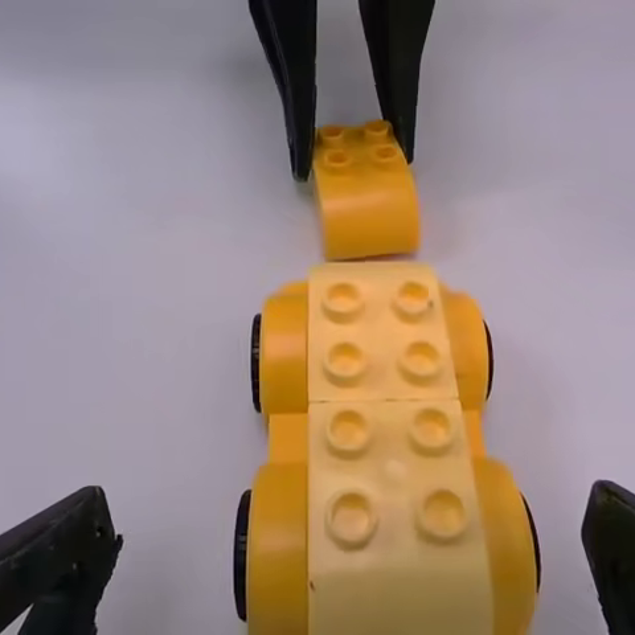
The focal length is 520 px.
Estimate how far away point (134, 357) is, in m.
0.157
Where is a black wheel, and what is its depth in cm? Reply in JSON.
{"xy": [242, 519], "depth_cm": 10.3}
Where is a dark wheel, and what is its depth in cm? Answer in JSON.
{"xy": [533, 529], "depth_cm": 10.3}
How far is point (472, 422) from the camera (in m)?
0.123
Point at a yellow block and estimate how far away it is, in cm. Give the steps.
Pixel: (365, 192)
Edge pixels: (317, 195), (414, 184)
Size in pixels = √((414 - 317)² + (195 - 184)²) = 98 px
Real size ≈ 3.2 cm
Distance from the camera = focal length · real size / size in pixels = 520 · 3.2 / 98 = 17.0 cm
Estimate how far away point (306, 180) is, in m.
0.191
